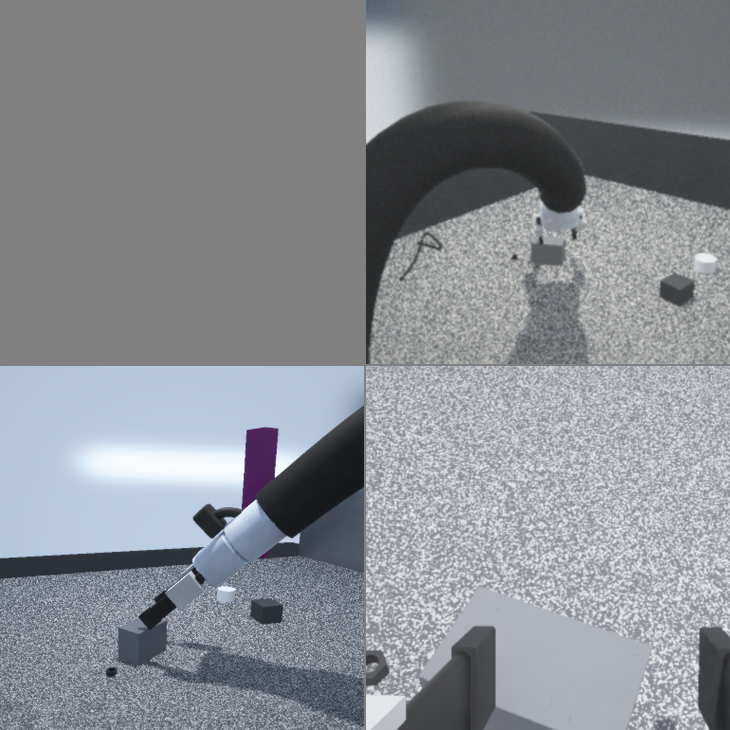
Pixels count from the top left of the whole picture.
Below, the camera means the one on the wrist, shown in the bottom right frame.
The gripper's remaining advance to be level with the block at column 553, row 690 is 0.5 centimetres.
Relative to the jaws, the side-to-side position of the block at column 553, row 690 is 1.4 centimetres left.
